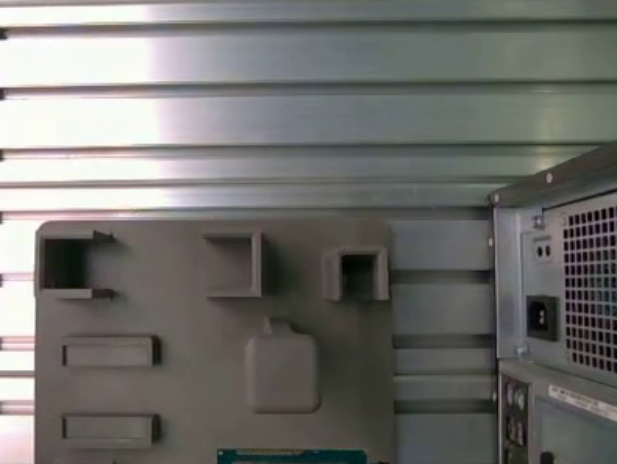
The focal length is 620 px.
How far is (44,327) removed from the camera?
0.37 m

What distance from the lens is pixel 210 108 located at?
0.39 m

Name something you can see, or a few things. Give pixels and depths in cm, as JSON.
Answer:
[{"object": "slatted aluminium table", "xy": [225, 58], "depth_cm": 39.4}, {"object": "grey fixture plate", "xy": [163, 386], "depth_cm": 36.7}]

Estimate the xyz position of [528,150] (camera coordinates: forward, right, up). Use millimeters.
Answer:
(401, 137, 51)

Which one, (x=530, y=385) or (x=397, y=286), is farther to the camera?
(x=397, y=286)

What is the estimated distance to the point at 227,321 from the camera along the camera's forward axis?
0.37 meters

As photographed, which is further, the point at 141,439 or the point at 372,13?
the point at 372,13

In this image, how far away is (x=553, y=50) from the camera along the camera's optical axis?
40.7 centimetres

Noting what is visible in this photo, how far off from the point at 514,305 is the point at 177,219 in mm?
212

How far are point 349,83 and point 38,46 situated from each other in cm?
20.2

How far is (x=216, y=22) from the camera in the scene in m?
0.40

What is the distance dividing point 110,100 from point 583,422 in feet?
1.04

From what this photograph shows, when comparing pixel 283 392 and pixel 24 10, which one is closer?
pixel 283 392

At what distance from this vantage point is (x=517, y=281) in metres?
0.38

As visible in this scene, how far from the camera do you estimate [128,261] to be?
0.37m

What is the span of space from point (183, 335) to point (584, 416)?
0.22m

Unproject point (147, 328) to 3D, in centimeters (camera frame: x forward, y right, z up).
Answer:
(36.9, -9.9, -5.9)

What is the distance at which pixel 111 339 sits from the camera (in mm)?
358
